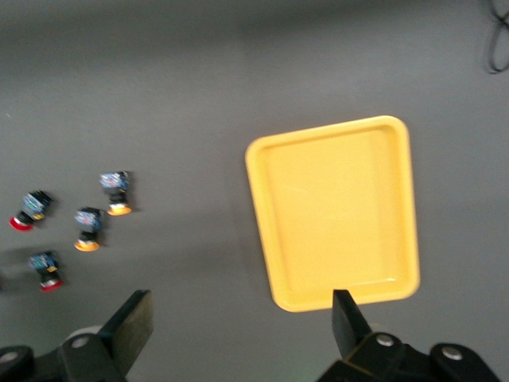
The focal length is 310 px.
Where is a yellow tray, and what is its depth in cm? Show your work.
Position in the image: (332, 190)
Edges: (258, 227), (412, 204)
Apparent size = sqrt((412 - 258)^2 + (227 - 204)^2) = 156 px
Actual size ≈ 26.7 cm
Depth = focal length * actual size / apparent size = 310 * 26.7 / 156 = 53.1 cm
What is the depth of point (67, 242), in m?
0.626
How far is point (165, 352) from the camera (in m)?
0.672
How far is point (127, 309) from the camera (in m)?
0.129
